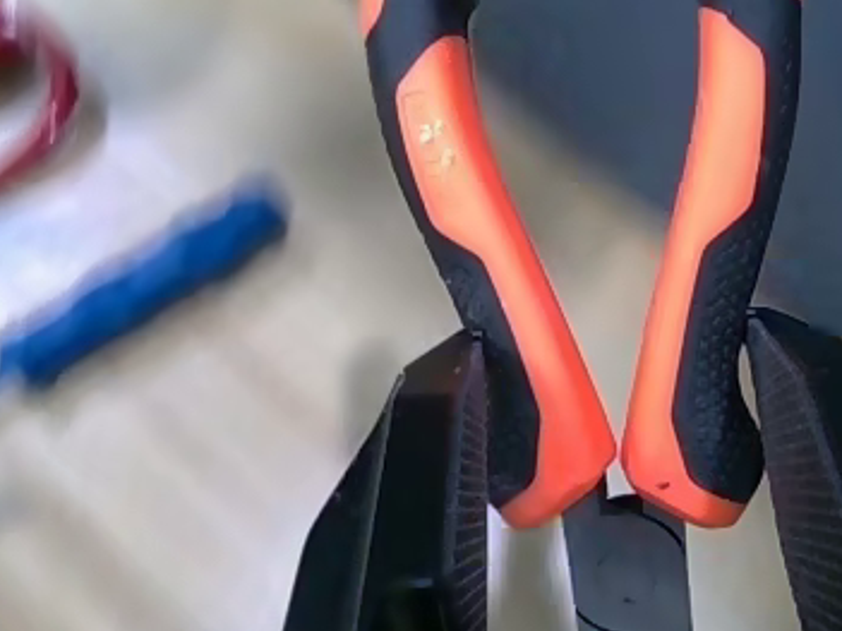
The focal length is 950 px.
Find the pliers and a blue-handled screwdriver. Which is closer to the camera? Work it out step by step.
Pliers: at (692, 459), depth ≈ 11.6 cm
Blue-handled screwdriver: at (212, 243), depth ≈ 27.2 cm
Compare the depths: 11.6 < 27.2
Answer: pliers
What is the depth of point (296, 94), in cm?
30.3
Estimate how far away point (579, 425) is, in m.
0.12
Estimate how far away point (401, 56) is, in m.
0.12
